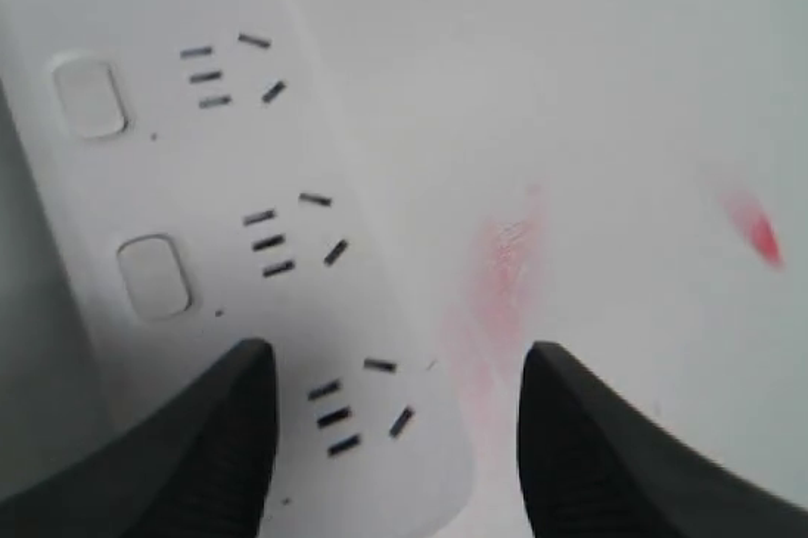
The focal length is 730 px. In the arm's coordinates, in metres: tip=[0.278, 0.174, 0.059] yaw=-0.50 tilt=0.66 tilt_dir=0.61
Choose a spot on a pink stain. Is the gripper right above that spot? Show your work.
Pink stain: at (505, 258)
Spot straight below the gripper: (328, 421)
Error right in the image ≈ 0.065 m
Error up in the image ≈ 0.047 m
Image right, in the arm's axes = (cos(yaw), sin(yaw)) = (cos(-0.50), sin(-0.50)) = (0.878, -0.479)
Image up, in the arm's axes = (-sin(yaw), cos(yaw)) = (0.479, 0.878)
Move = error right × image right + error up × image up = 0.065 × (0.878, -0.479) + 0.047 × (0.479, 0.878) = (0.080, 0.010) m
New position = tip + move = (0.278, 0.174) + (0.080, 0.010) = (0.358, 0.184) m
Length of the move = √(0.080² + 0.010²) = 0.081 m
Lined up (within 0.02 m)? 0.081 ≥ 0.02, so no
